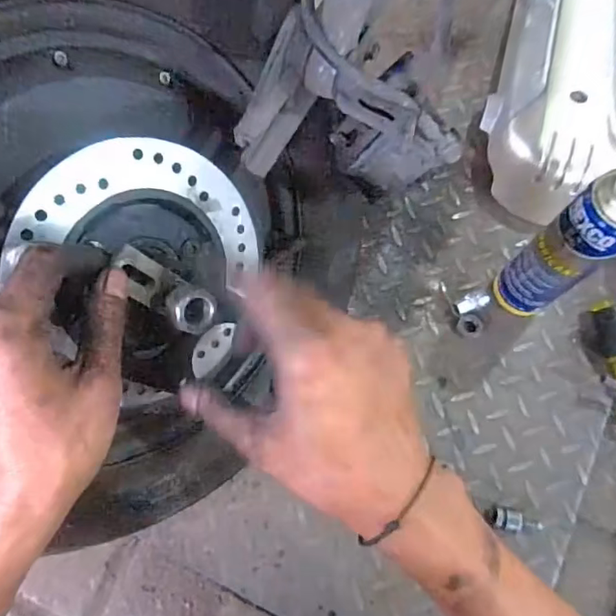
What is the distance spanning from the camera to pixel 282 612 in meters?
0.49

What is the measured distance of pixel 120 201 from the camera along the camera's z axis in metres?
0.30

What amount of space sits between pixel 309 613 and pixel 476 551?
1.050ft

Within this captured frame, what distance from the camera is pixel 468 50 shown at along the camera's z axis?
0.77 m

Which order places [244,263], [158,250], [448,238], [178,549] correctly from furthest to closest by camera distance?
[448,238] → [178,549] → [244,263] → [158,250]

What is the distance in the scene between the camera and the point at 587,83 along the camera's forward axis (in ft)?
2.13

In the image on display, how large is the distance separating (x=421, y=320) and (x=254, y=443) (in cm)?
40.2

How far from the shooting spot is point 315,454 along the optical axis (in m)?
0.24

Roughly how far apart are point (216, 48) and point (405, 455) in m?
0.30

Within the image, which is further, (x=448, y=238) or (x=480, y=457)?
(x=448, y=238)

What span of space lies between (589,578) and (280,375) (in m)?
0.48

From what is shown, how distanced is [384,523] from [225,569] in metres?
0.34

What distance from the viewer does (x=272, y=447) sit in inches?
9.73

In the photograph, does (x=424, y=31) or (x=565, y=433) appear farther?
(x=424, y=31)

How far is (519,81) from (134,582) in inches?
29.37

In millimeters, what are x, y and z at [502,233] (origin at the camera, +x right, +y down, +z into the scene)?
(241, -91, 665)

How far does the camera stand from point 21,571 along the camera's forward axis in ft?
0.75

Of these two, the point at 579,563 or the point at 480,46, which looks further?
the point at 480,46

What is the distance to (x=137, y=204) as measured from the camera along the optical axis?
12.43 inches

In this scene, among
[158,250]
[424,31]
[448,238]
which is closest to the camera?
[158,250]

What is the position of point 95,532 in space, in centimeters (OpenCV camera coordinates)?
(-17.3, 18.4, 38.9)

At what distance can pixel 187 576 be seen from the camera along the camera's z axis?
49.7 centimetres

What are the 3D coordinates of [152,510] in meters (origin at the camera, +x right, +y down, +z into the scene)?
(-0.135, 0.176, 0.419)
